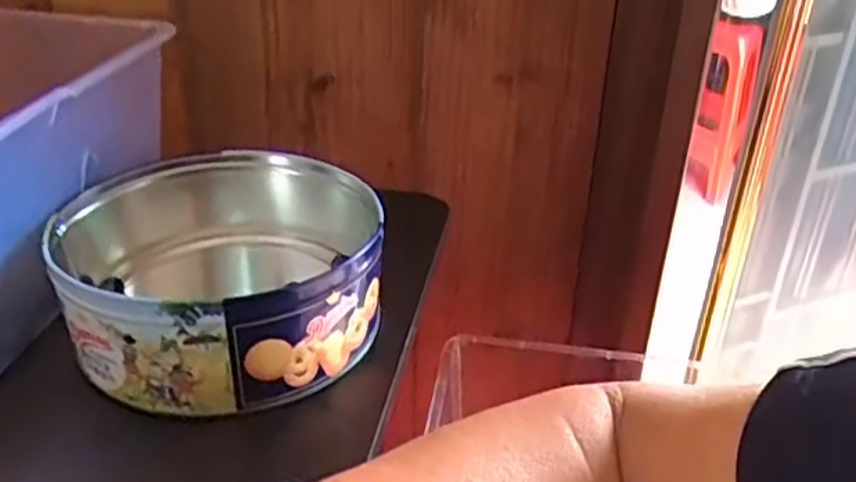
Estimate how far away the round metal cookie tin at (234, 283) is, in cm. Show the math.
Edges: (41, 254), (382, 254)
Actual span ≈ 20.9 cm
Span in pixels = 382 - 41 = 341 px
Focal length ≈ 790 px
Distance from the camera = focal length · actual span / span in pixels = 790 · 20.9 / 341 = 48.4 cm
